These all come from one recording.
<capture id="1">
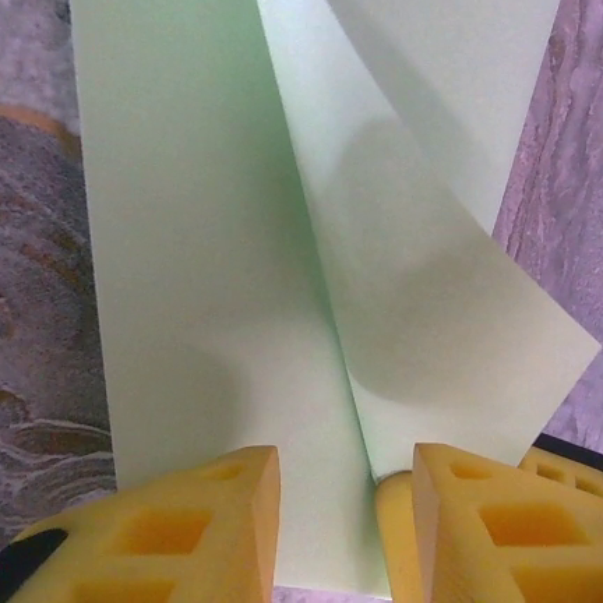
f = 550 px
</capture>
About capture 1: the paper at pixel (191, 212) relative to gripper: left 0.9 in, then up 1.8 in, then forward 0.3 in
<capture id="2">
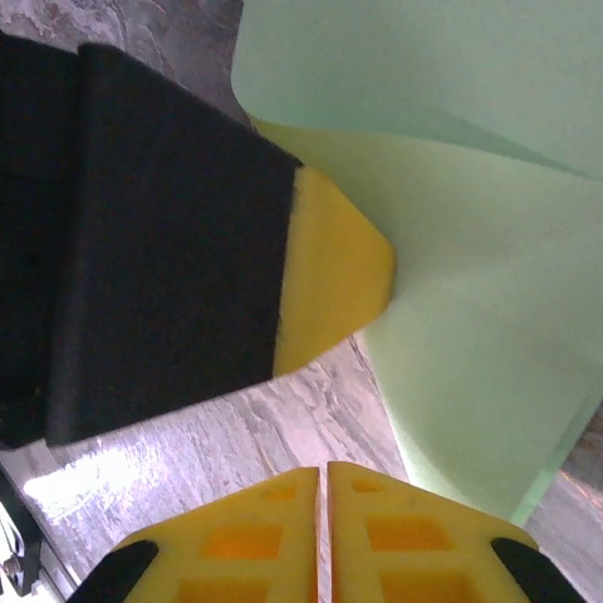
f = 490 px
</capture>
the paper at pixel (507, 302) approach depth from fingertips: 0.7 in
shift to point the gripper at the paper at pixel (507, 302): right 1.4 in, then up 1.2 in
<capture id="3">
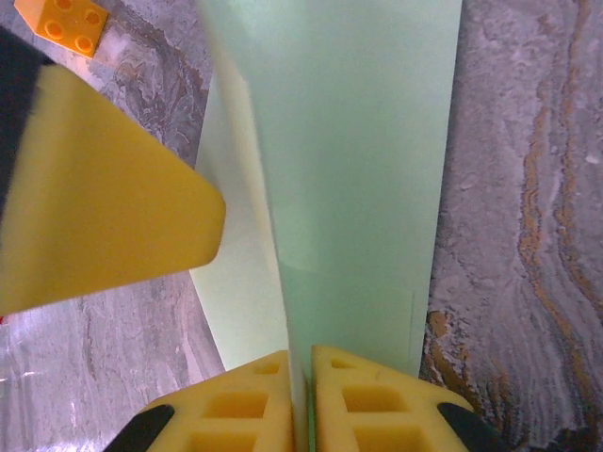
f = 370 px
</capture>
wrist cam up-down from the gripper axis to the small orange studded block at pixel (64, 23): up 3.5 in
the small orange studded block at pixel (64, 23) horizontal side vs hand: left
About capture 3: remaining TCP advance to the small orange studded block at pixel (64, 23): 7.1 in
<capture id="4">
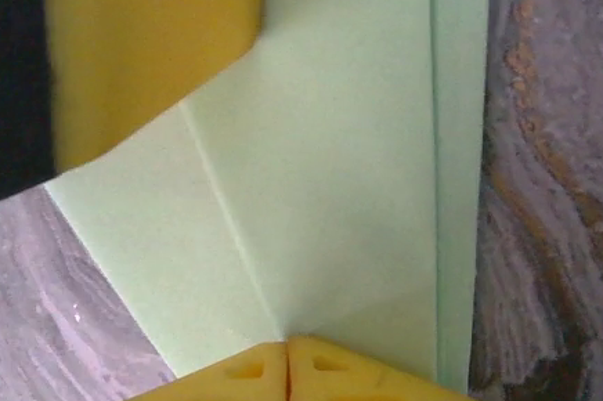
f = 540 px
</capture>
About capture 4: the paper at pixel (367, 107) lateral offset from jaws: right 0.4 in
